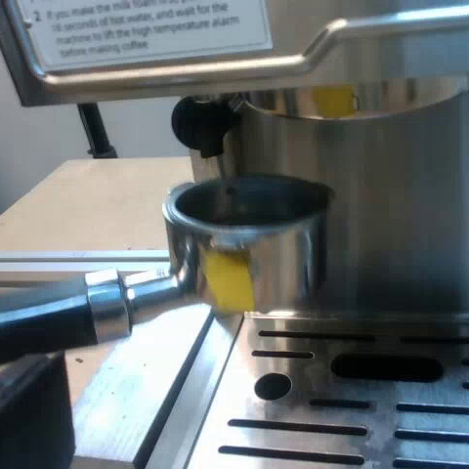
Of the espresso machine and the yellow tag, the one farther from the camera is the espresso machine.
The physical width of the yellow tag comes out to 17 mm.
The drip tray sits 277 mm from the camera.
